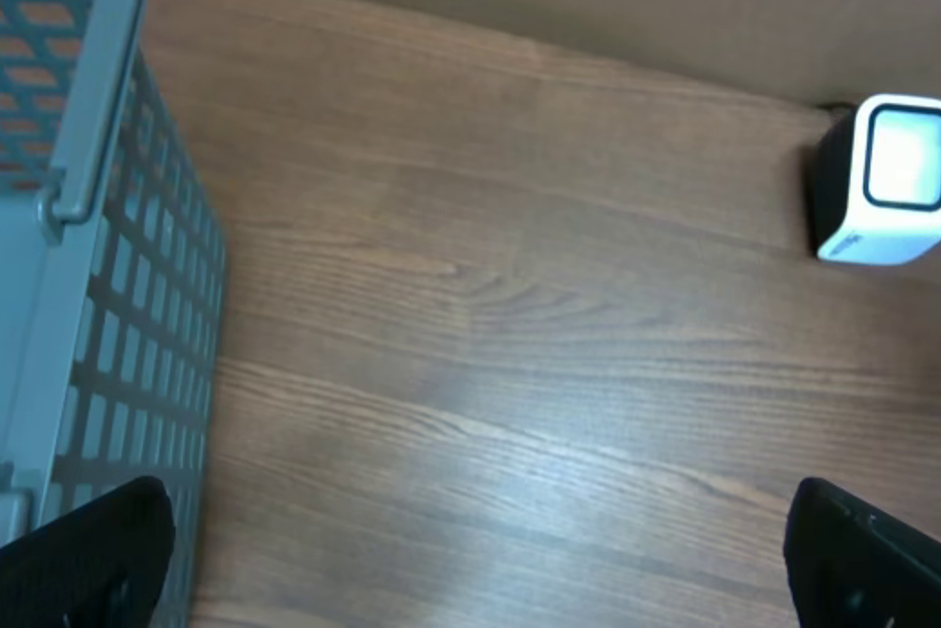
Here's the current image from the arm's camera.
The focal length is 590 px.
The separation between the fingertips and the grey basket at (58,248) measures 7.6 inches.
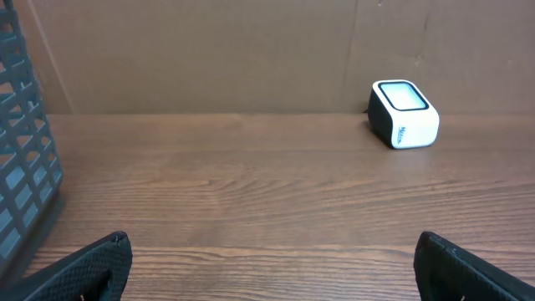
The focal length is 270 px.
The separation between the fingertips and the grey basket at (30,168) measures 12.3 inches.
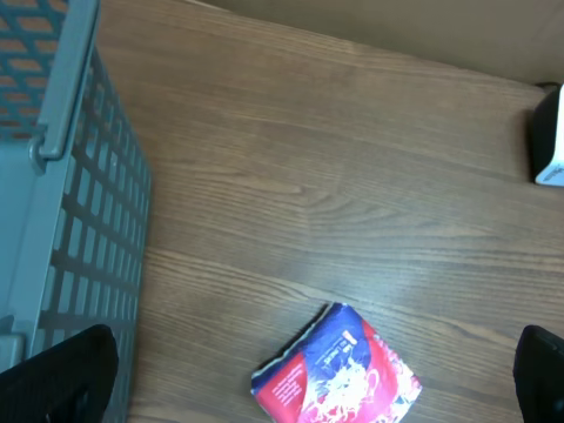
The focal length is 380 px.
The separation between the fingertips and the grey basket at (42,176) measures 7.6 inches.
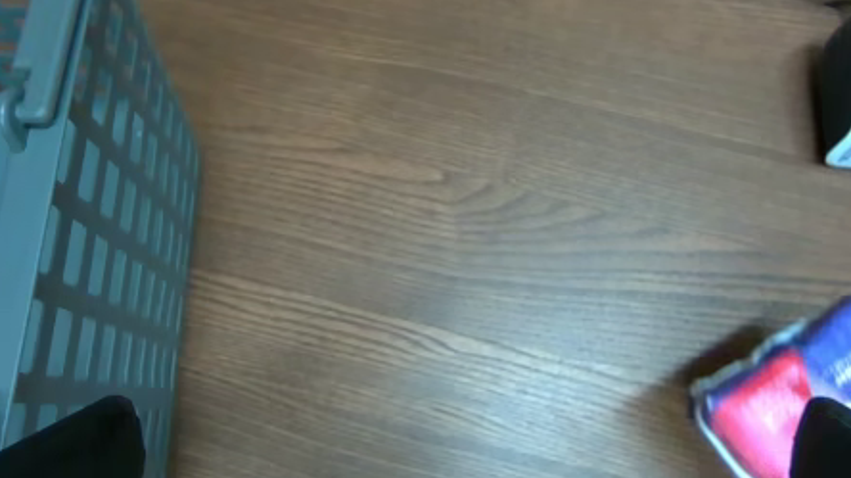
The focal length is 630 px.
The separation between the fingertips and the grey basket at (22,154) measures 7.6 inches.
